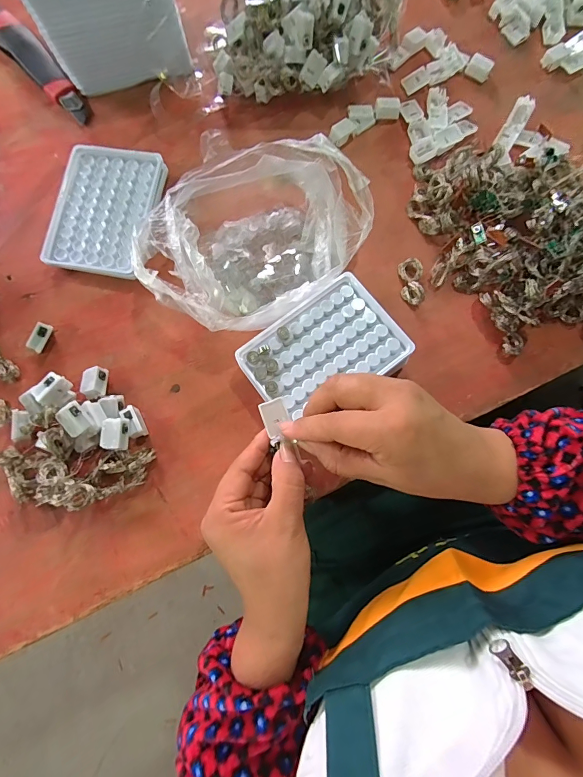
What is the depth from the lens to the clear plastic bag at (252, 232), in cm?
35.1
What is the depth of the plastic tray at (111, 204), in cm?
38.1
